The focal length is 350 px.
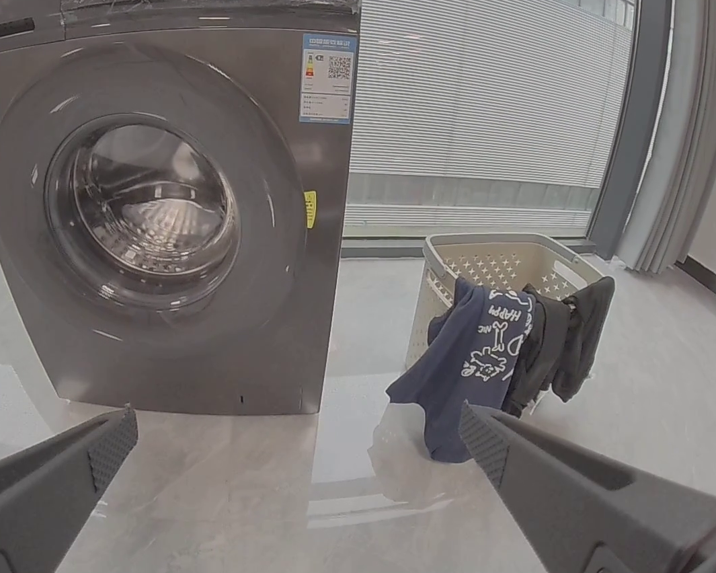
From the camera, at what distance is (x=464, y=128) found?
4.225 ft

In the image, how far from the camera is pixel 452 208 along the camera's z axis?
1.478m

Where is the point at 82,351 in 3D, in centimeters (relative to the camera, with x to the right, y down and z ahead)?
(-51.0, 14.1, 53.4)

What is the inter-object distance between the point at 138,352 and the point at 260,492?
341mm

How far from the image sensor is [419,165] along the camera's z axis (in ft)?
4.364

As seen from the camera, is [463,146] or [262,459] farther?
[463,146]

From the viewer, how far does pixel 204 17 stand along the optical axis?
0.302 m

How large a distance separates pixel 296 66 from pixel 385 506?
2.377 ft

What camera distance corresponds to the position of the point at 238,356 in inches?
23.68

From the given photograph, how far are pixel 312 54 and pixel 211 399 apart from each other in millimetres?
635

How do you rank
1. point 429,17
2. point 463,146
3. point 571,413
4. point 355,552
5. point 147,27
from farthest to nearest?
point 463,146 > point 429,17 > point 571,413 > point 355,552 > point 147,27

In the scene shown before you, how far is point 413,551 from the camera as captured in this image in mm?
541

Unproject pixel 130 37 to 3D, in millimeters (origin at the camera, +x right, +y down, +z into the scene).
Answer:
(-260, -292, 291)

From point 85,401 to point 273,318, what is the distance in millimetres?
494

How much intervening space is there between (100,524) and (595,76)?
2.214 meters

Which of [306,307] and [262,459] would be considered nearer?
[306,307]

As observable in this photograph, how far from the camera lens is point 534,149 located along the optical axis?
1.420 m

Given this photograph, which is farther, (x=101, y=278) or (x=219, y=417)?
(x=219, y=417)

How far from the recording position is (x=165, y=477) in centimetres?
56.1

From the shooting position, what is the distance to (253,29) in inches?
12.81

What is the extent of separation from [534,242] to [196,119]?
32.56 inches

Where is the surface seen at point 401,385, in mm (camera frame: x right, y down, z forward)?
(85, 191, 681)

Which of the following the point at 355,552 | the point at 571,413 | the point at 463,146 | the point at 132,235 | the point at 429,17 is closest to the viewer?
the point at 132,235
